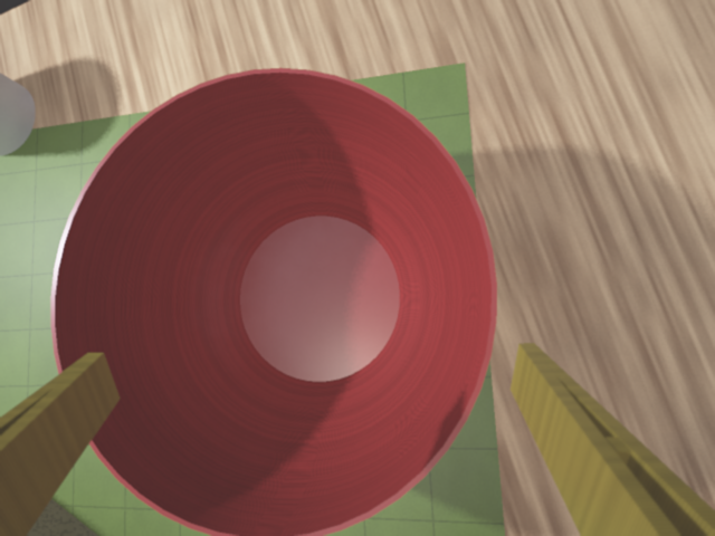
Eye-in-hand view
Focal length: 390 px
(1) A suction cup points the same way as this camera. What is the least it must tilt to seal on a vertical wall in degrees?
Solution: About 78 degrees
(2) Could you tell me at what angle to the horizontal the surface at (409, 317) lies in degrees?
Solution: About 47 degrees
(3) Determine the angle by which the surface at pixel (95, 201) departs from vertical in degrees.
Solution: About 1 degree
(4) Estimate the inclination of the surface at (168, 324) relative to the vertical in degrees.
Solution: About 28 degrees
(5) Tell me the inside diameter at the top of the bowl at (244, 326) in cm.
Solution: About 15 cm
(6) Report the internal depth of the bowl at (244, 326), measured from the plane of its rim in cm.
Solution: About 8 cm
